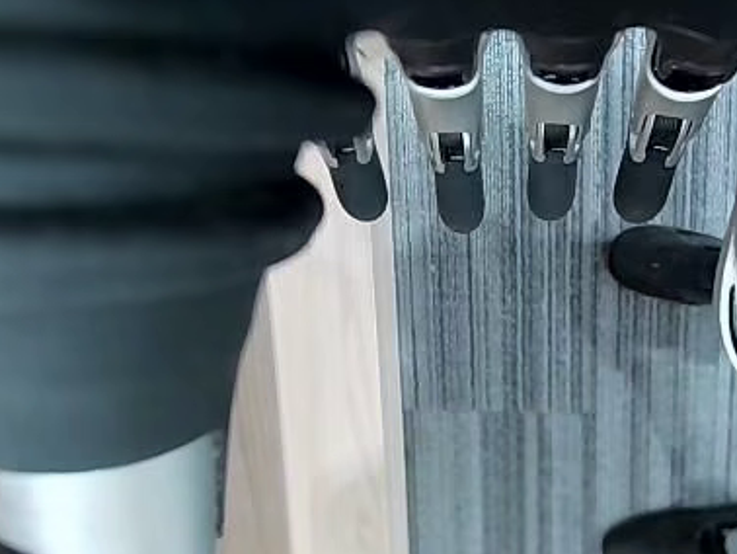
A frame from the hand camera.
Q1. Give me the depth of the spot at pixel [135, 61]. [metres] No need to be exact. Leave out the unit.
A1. 0.05

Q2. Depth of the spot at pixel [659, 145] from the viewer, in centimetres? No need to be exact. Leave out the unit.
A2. 15

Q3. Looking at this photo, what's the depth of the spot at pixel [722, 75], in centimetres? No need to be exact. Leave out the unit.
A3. 12

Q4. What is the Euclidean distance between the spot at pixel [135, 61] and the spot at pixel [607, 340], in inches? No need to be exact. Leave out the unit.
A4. 22

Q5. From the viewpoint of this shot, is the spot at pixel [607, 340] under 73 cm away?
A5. yes

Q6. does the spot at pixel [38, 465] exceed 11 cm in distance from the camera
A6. no

